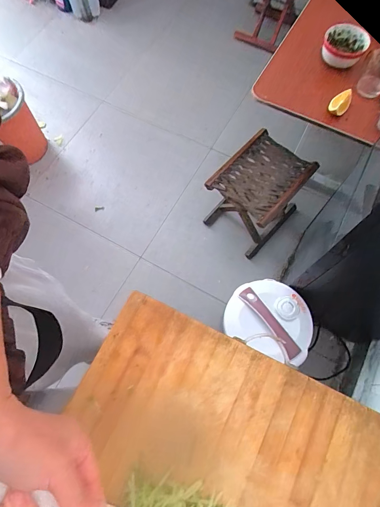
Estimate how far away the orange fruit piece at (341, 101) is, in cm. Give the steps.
Edge pixels: (351, 89), (328, 112)
Actual size ≈ 9.2 cm
Apparent size = sqrt((351 - 328)^2 + (112 - 89)^2) = 33 px
Focal length ≈ 310 px
Depth = focal length * actual size / apparent size = 310 * 9.2 / 33 = 86.4 cm
